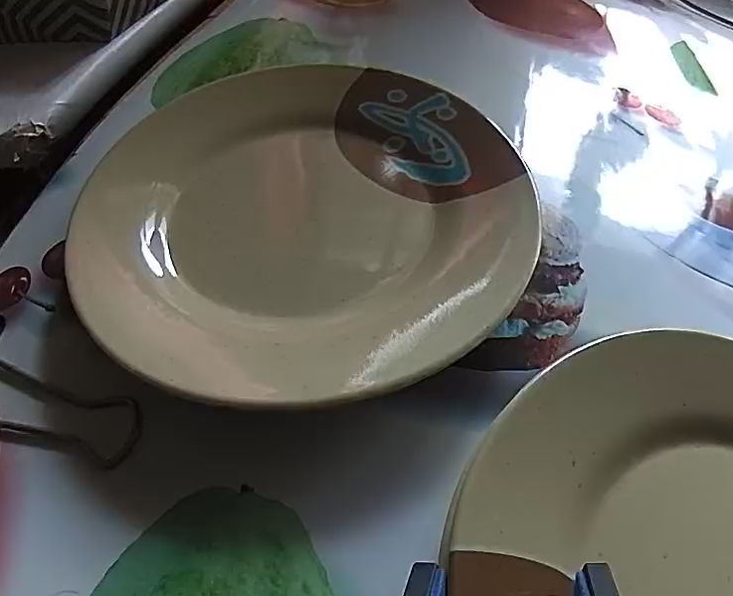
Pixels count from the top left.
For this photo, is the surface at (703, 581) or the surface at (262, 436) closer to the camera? surface at (703, 581)
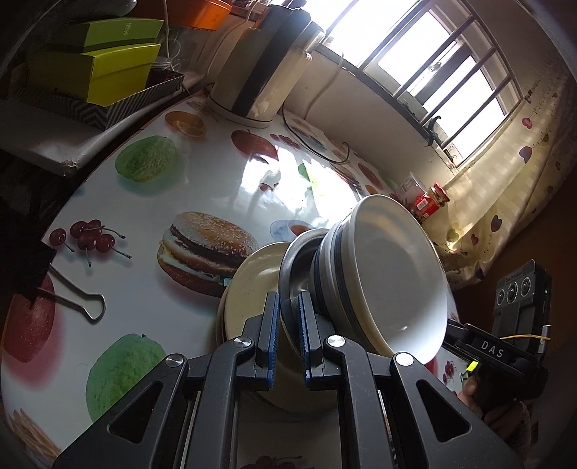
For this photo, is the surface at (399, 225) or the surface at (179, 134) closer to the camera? surface at (399, 225)
